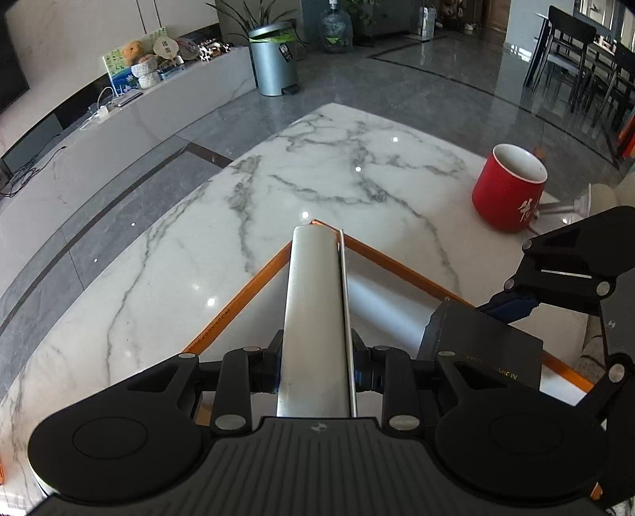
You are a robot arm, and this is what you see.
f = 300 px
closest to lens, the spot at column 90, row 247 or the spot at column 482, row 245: the spot at column 482, row 245
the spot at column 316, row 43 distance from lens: 76.2in
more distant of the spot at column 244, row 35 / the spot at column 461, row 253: the spot at column 244, row 35
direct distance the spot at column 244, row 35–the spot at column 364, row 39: 51.7in
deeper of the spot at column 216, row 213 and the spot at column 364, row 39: the spot at column 364, row 39
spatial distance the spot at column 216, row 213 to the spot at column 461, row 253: 12.1in
